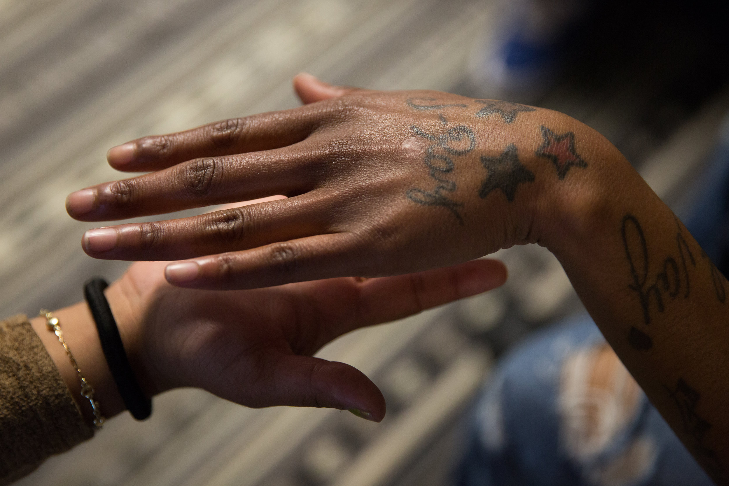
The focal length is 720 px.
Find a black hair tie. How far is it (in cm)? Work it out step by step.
Location: (116, 349)
Edge pixels: (89, 280), (142, 419)
Apparent span = sqrt((142 - 89)^2 + (419 - 280)^2) = 149 px
Physical span: about 5.9 cm
Distance = focal length * physical span / apparent span = 720 * 5.9 / 149 = 28.5 cm
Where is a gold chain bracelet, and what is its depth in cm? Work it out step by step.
Location: (84, 382)
Edge pixels: (44, 309), (103, 424)
Apparent span = sqrt((103 - 44)^2 + (424 - 309)^2) = 129 px
Physical span: about 5.2 cm
Distance = focal length * physical span / apparent span = 720 * 5.2 / 129 = 29.0 cm
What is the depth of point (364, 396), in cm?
24.9
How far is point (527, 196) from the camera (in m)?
0.26
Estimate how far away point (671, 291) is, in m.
0.26
